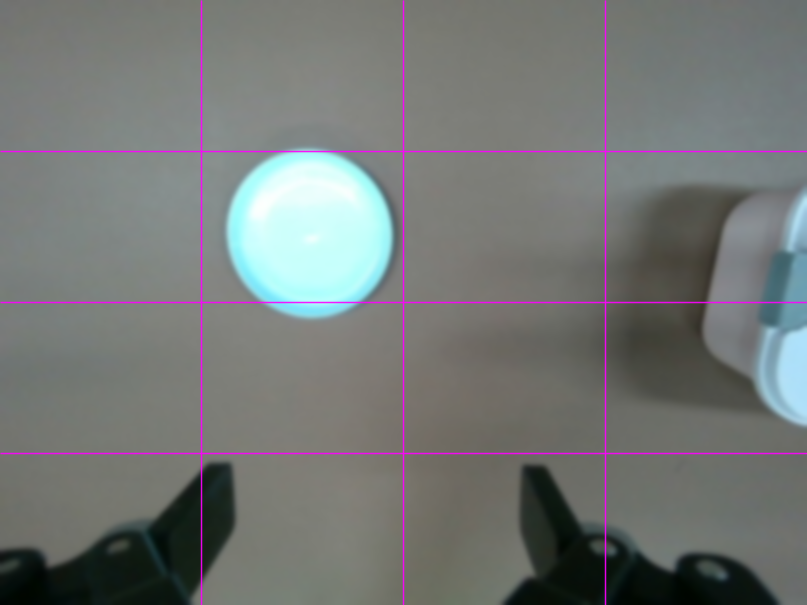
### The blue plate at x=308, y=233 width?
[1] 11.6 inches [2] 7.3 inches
2

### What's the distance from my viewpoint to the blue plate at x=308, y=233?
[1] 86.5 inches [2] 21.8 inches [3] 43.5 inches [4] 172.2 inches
2

